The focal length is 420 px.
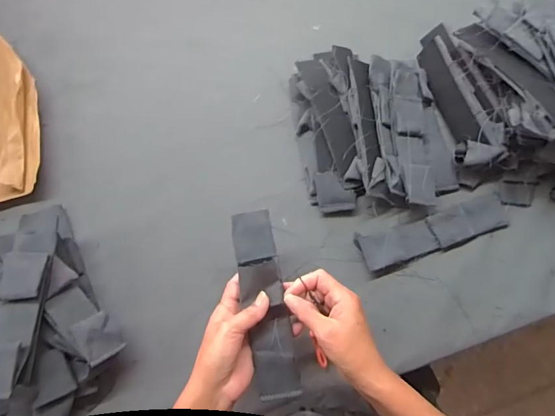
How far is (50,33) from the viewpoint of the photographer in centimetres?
64.3

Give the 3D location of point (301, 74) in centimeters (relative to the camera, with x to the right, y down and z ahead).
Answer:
(3.4, -18.8, 59.3)

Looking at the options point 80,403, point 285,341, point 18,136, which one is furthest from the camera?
point 18,136

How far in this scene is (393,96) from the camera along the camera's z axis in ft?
1.844

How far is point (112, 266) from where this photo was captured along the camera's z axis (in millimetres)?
562

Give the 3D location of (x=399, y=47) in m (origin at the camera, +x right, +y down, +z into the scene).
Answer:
(0.184, -0.243, 0.634)

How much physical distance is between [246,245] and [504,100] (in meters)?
0.366

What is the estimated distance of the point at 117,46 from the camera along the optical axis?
609 millimetres

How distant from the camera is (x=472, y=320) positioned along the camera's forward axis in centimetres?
53.0

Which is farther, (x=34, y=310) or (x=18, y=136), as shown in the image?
(x=18, y=136)

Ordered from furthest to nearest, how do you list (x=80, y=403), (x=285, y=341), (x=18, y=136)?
(x=18, y=136) > (x=80, y=403) > (x=285, y=341)

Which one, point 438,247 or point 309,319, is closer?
point 309,319

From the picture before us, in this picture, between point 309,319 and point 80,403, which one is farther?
point 80,403

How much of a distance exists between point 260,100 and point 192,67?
0.348ft

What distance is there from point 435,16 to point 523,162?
261 mm

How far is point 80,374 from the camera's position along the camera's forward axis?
49.4 cm

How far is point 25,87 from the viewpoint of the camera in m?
0.582

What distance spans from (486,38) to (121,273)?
1.819 feet

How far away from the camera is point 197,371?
1.321 feet

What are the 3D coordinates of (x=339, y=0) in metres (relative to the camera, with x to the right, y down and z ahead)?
(0.097, -0.323, 0.655)

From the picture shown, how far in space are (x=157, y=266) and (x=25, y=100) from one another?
0.294 meters

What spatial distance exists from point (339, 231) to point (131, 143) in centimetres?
31.7

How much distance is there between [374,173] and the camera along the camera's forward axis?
52.7cm
